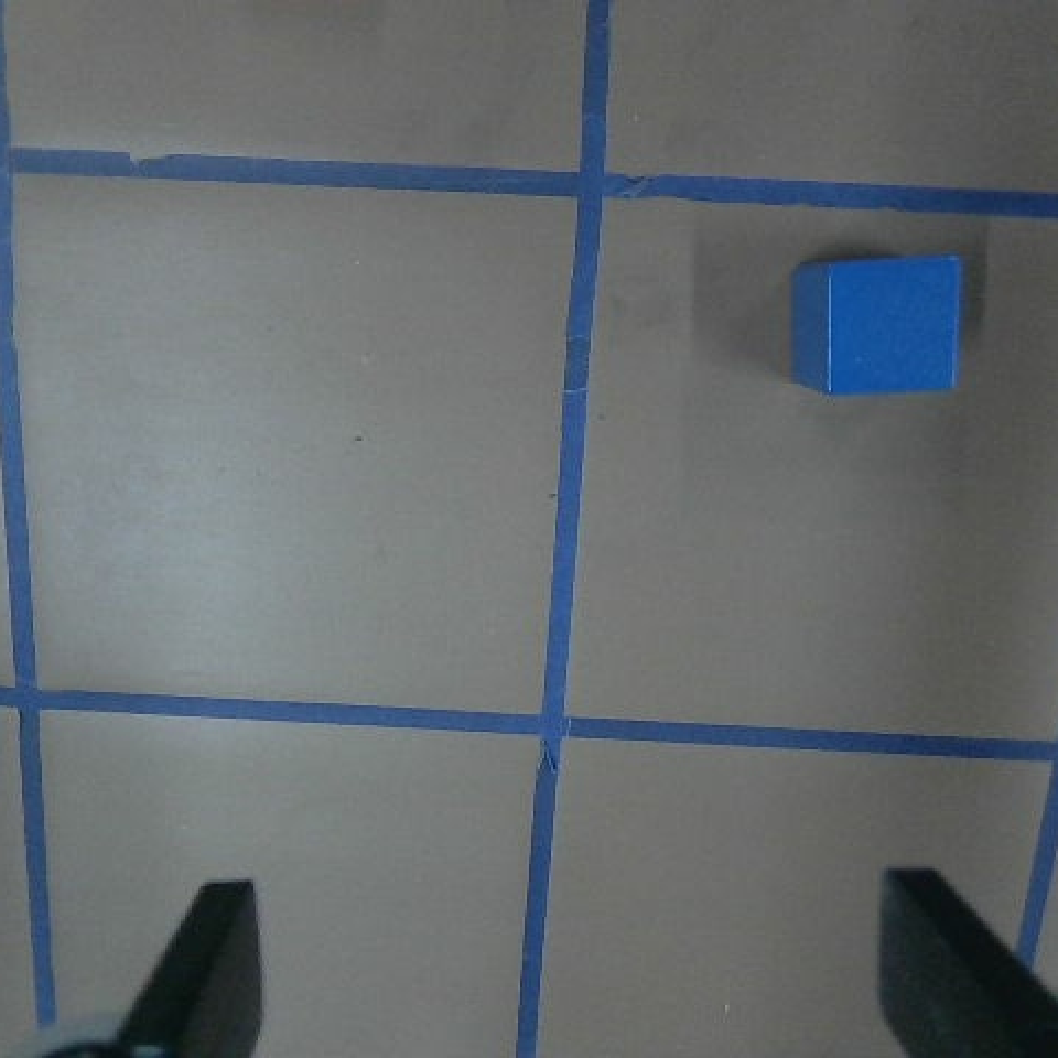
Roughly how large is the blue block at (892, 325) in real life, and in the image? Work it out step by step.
Physical size ≈ 6.0 cm
Edge pixels: (794, 325), (957, 325)
Size in the image = 957 - 794 = 163 px
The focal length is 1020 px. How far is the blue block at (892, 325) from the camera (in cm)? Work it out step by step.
Depth = focal length * physical size / size in the image = 1020 * 6.0 / 163 = 37.5 cm
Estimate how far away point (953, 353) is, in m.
0.380
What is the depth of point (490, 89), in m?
0.409
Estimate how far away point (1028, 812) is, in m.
0.478
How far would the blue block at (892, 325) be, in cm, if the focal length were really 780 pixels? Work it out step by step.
Depth = focal length * physical size / size in the image = 780 * 6.0 / 163 = 28.7 cm
